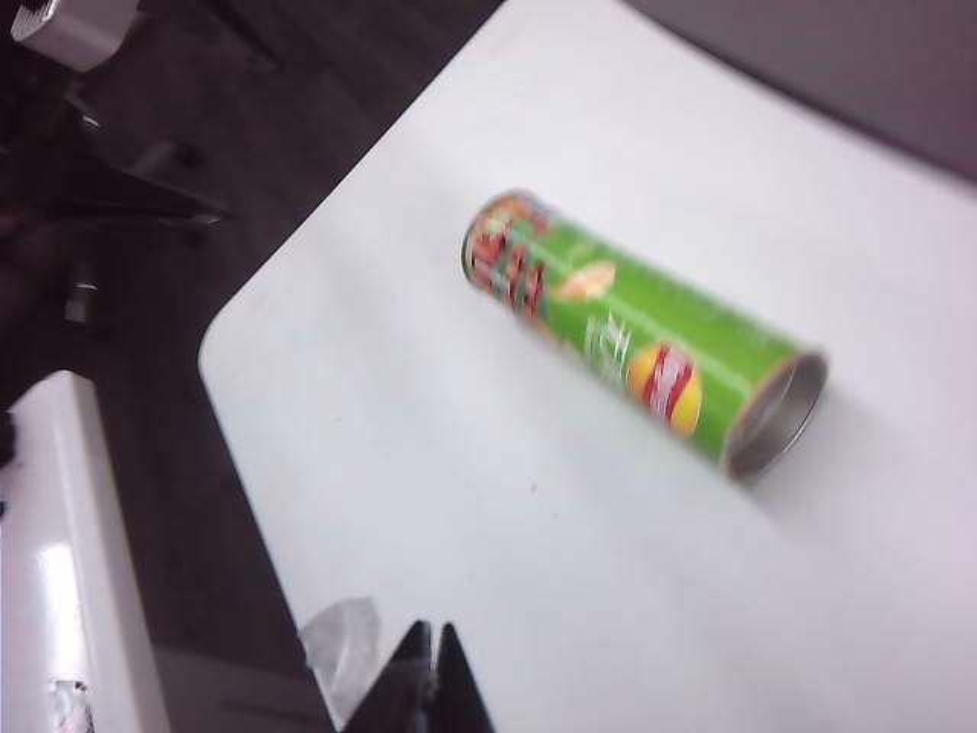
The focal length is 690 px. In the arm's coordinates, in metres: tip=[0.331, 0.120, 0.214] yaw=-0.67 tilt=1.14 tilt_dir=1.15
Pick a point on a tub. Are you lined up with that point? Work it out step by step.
Tub: pixel (641, 329)
Going straight down, the gripper lands: below the image
Offset right in the image ≈ -0.017 m
Offset up in the image ≈ 0.166 m
Image right, in the arm's axes = (cos(yaw), sin(yaw)) = (cos(-0.67), sin(-0.67)) = (0.784, -0.621)
Image up, in the arm's axes = (-sin(yaw), cos(yaw)) = (0.621, 0.784)
Move = offset right × image right + offset up × image up = -0.017 × (0.784, -0.621) + 0.166 × (0.621, 0.784) = (0.090, 0.141) m
New position = tip + move = (0.331, 0.120) + (0.090, 0.141) = (0.421, 0.261) m
Length of the move = √(0.090² + 0.141²) = 0.167 m
Lined up (within 0.02 m)? 0.167 ≥ 0.02, so no
